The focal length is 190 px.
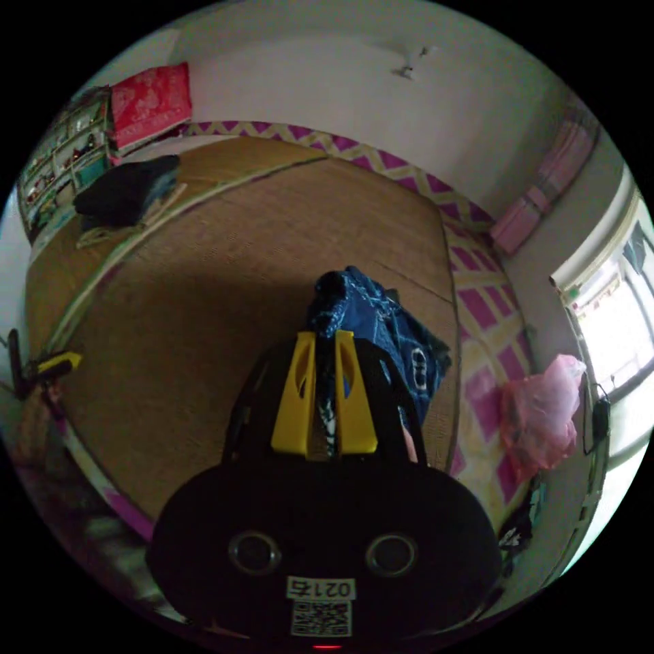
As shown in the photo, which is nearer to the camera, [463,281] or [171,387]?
[171,387]

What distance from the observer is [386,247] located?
69.5 centimetres

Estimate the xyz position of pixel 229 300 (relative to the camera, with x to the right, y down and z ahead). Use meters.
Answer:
(-0.235, -0.077, 0.419)

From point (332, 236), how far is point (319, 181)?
0.588 metres

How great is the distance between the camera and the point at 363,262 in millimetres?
608

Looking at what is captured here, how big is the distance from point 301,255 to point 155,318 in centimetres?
43.5

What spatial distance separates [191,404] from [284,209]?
0.728m

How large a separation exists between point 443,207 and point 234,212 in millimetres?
1859

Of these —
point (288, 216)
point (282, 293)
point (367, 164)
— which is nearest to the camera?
point (282, 293)

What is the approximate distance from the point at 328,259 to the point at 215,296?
0.345 metres

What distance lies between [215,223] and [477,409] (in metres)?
1.050

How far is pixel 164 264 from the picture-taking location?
41.6 centimetres

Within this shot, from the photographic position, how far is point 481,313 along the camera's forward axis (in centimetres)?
70.3

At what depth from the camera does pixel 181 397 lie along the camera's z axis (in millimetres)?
292

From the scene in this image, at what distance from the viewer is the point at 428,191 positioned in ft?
4.524

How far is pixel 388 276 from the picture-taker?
0.601 metres

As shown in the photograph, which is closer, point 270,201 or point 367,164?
point 270,201

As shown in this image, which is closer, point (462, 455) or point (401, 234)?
point (462, 455)

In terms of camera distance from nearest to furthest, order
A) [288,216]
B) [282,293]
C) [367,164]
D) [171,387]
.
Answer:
[171,387] < [282,293] < [288,216] < [367,164]

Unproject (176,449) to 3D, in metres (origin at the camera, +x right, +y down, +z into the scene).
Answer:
(-0.274, 0.210, 0.244)

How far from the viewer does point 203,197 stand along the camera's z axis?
604 millimetres

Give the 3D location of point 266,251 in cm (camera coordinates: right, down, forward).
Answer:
(-18.3, -24.1, 52.8)

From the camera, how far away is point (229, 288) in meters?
0.435
